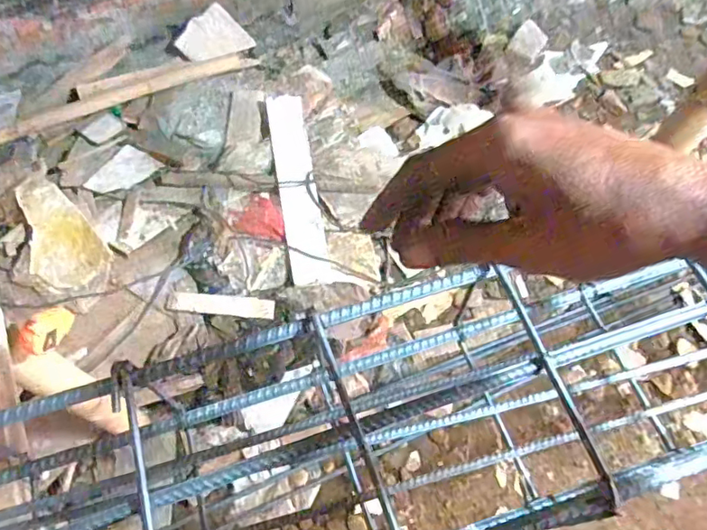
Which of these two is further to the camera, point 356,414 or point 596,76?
point 596,76

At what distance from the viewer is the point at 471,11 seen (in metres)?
1.922

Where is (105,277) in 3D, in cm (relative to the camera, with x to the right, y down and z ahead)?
(-59.9, 3.1, 131.3)

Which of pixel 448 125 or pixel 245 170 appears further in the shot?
pixel 448 125

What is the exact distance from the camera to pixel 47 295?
1.265 m

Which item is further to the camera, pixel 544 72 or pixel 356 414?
pixel 544 72

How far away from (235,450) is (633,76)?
1.579 metres

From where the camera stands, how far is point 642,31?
1860mm

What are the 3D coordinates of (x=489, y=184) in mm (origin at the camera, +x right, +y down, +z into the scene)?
(64, -38, 271)

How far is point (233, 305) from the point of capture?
1.353 meters

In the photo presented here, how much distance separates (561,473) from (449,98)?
1073mm

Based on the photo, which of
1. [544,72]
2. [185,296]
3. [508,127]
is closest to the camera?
[508,127]

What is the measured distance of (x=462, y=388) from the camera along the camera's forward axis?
4.410 feet

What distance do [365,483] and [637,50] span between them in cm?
152.6

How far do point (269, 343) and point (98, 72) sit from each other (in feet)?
3.489

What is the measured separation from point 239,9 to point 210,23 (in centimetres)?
11.3

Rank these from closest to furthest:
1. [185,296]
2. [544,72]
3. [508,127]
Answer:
1. [508,127]
2. [185,296]
3. [544,72]

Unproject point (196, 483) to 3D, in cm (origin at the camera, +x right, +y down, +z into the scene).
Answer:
(-36.7, 51.0, 126.8)

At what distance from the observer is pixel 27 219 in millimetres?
1287

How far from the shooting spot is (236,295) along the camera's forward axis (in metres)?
1.359

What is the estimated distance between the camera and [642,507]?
4.036 ft

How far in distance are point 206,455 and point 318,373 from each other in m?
0.327

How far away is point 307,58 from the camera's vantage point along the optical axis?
6.168 feet
